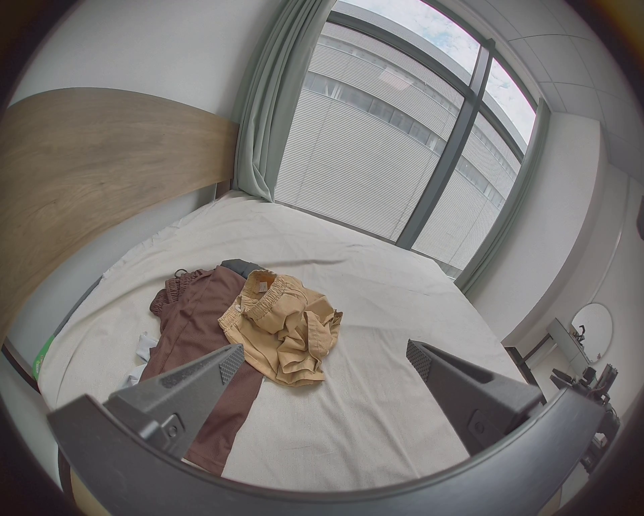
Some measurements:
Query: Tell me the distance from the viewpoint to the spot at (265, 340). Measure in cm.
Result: 35.4 centimetres, roughly.
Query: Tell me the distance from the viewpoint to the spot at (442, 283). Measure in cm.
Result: 118.2 centimetres, roughly.
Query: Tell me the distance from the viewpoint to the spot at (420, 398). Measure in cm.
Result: 36.3 centimetres, roughly.
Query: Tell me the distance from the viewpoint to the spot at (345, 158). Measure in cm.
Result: 122.2 centimetres, roughly.
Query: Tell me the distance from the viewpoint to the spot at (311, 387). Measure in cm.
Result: 32.9 centimetres, roughly.
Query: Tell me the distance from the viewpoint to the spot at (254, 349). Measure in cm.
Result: 31.8 centimetres, roughly.
